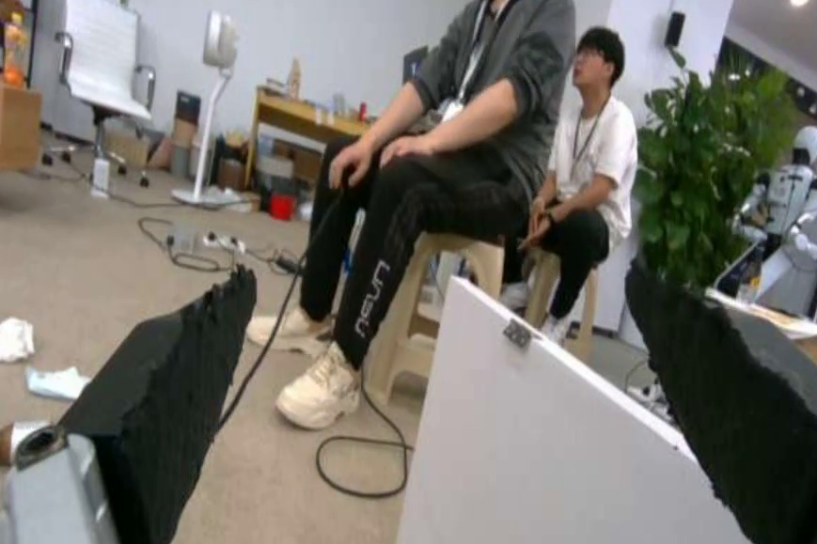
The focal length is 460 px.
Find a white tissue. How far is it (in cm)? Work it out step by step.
Location: (12, 346)
Opposite edges: (6, 319), (6, 362)
Span in the image = 362 - 319 = 43 px
True span ≈ 9.2 cm
Depth = focal length · true span / span in the image = 460 · 9.2 / 43 = 98.4 cm
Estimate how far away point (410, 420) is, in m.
1.323
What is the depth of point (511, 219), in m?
1.340
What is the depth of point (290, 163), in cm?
421.9
